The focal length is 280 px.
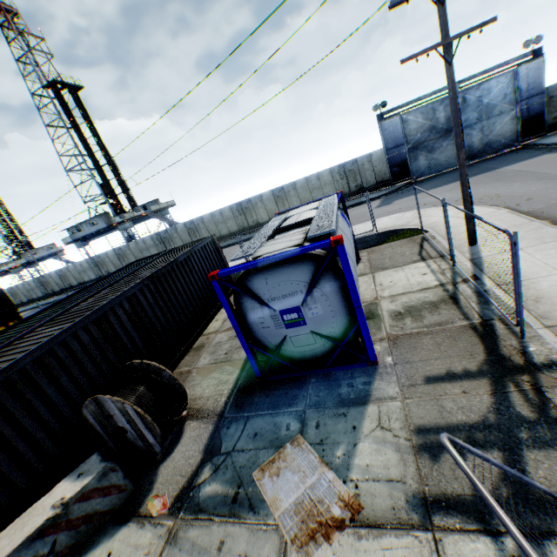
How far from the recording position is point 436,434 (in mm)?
4363

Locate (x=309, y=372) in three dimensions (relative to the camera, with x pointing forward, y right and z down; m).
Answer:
(6.61, 0.73, 2.22)

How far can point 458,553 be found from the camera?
3.12m

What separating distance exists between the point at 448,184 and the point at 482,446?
19881 millimetres

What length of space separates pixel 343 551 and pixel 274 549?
36.8 inches

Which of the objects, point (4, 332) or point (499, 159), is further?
point (499, 159)

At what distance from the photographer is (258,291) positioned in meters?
6.11

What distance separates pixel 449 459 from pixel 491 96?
28237 millimetres

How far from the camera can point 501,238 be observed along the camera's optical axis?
9.32m

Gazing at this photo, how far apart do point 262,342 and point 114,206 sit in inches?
1850

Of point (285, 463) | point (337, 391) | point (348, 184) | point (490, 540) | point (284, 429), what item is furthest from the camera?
point (348, 184)

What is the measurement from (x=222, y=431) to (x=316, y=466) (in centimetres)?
232

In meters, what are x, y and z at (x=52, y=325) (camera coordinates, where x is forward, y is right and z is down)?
(7.89, -6.40, 1.32)

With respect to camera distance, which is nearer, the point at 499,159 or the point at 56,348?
the point at 56,348

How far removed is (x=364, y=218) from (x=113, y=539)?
1905cm

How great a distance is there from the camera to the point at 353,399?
18.1 ft

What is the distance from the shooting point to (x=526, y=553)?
1858 mm

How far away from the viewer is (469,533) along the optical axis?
323cm

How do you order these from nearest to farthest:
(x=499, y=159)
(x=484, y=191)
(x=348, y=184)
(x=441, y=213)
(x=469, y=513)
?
(x=469, y=513)
(x=441, y=213)
(x=484, y=191)
(x=499, y=159)
(x=348, y=184)

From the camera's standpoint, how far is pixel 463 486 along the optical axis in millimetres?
3648

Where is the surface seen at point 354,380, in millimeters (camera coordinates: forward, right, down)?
(5957, 1629, 2187)

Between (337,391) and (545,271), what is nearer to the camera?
(337,391)

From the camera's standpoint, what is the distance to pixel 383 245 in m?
12.6
